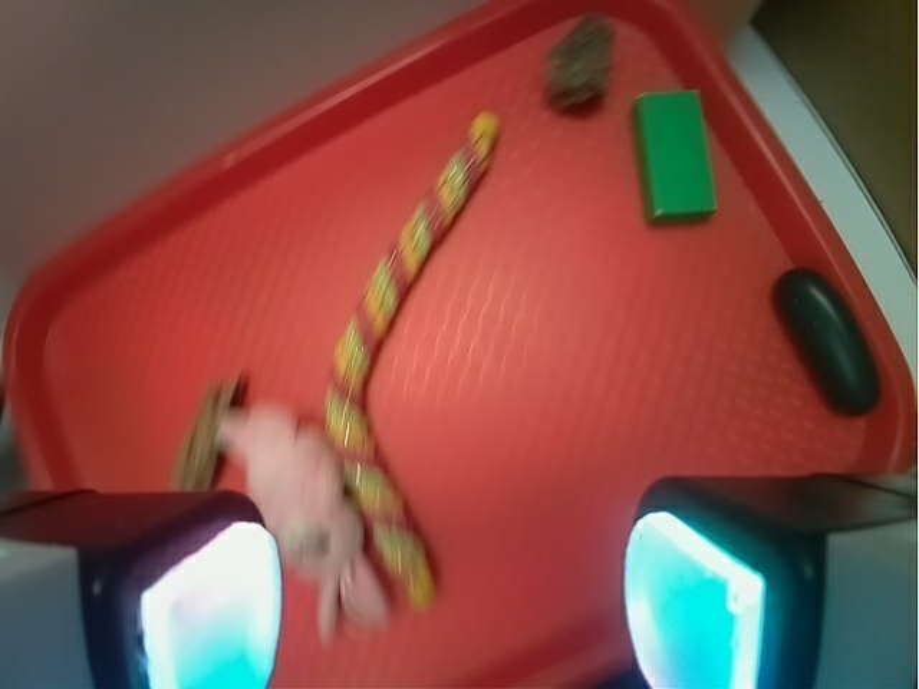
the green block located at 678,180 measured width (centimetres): 3
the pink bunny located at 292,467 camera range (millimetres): 202
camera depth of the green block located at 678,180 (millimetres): 216
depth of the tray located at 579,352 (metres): 0.22
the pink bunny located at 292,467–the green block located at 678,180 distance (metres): 0.22
